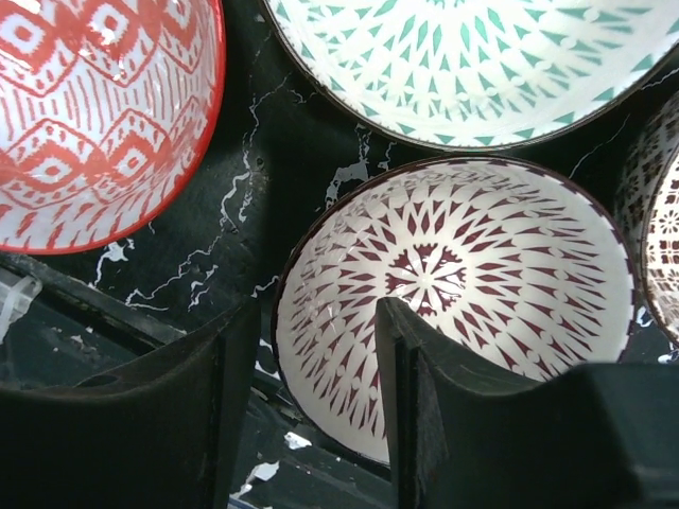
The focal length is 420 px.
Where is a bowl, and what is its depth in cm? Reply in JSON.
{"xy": [501, 253], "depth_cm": 16.3}
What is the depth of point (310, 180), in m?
0.172
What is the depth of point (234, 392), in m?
0.107
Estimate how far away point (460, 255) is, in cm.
16.8
